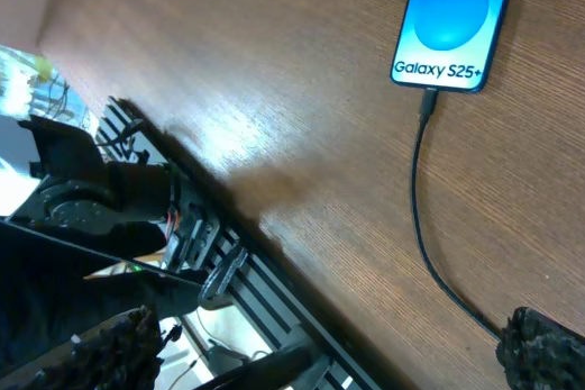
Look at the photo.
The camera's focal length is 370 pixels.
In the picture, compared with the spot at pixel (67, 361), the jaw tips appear higher.
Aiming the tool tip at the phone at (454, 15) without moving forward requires 3.3 inches right and 3.0 inches up.
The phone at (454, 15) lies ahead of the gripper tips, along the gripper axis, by 8.8 inches.
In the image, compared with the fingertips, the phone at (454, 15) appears higher.
